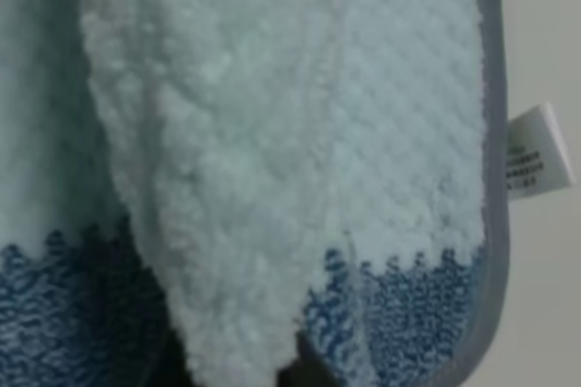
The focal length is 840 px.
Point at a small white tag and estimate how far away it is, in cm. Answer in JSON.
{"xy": [540, 168], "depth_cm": 19.6}
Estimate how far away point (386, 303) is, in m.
0.197
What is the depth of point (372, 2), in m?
0.193
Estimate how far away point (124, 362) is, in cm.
17.5
